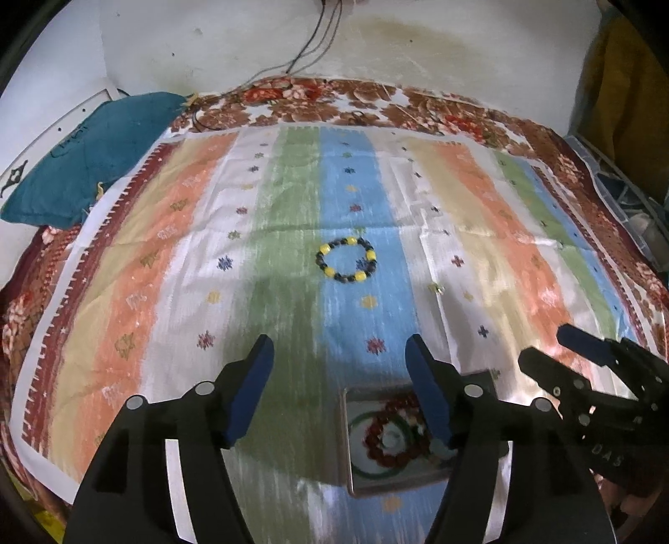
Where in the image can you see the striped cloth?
(480, 218)

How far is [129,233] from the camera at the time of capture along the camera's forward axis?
351 millimetres

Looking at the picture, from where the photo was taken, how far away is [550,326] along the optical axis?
30.0 cm

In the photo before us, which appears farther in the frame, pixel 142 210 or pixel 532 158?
pixel 532 158

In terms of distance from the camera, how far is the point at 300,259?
345 millimetres

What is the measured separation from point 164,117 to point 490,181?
0.983 meters

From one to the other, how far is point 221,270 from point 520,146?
3.361 ft

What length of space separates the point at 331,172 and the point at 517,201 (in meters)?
0.457

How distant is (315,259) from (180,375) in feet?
0.744

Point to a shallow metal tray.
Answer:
(349,451)

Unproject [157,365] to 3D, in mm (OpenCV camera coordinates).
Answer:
(-209, 103, 229)

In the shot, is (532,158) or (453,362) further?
(532,158)

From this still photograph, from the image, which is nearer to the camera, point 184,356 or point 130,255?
point 184,356

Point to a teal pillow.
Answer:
(84, 159)

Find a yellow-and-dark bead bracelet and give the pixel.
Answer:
[346,260]

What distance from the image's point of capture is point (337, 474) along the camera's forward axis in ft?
0.613

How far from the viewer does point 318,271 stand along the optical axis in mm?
335

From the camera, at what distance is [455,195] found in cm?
46.1

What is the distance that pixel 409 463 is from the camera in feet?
0.650

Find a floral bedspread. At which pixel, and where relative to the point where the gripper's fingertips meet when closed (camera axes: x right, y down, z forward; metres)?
(376,100), offset (0.127, -0.629, 0.584)

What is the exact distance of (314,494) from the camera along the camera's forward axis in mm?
172

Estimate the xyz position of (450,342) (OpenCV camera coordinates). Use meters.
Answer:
(0.135, 0.080, 0.283)

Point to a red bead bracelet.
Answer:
[386, 443]
